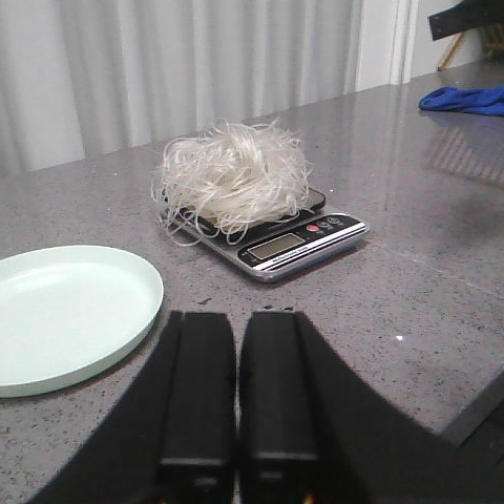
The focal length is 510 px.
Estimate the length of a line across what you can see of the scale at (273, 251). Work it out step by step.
Real size ≈ 15.2 cm
Opposite edges: (216, 253), (359, 220)
Apparent size = √((359 − 216)² + (253 − 220)²) = 147 px
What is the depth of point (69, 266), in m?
0.490
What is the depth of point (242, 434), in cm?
8.2
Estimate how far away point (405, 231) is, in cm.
54.7
